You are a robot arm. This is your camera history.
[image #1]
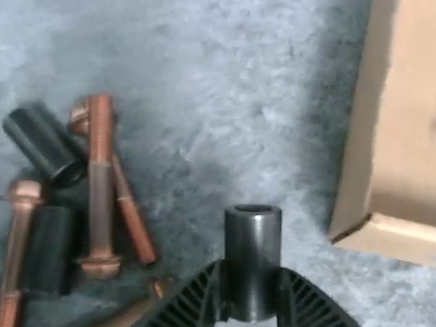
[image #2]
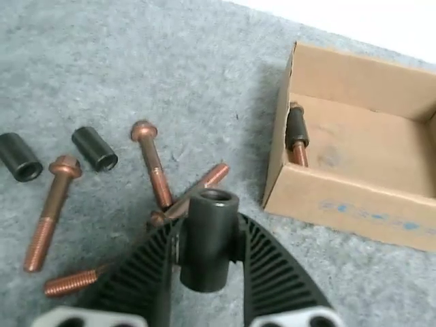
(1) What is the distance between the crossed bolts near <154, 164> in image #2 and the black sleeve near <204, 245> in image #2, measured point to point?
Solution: Around 116 mm, point to point.
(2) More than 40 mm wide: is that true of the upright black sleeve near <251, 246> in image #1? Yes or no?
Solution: no
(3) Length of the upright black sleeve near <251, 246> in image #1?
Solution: Roughly 39 mm at its longest.
